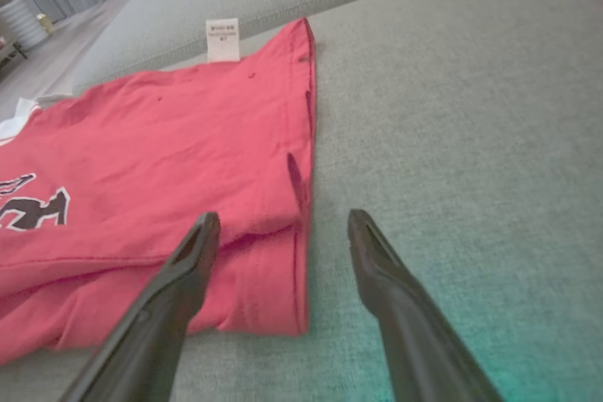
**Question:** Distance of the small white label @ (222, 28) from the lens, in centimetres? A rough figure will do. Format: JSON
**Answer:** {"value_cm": 25}

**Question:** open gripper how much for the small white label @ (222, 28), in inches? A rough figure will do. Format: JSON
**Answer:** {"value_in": 1}

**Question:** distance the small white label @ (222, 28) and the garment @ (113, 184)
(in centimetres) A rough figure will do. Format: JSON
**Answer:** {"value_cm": 15}

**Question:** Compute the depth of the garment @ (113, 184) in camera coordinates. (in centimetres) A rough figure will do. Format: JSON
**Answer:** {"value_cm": 19}

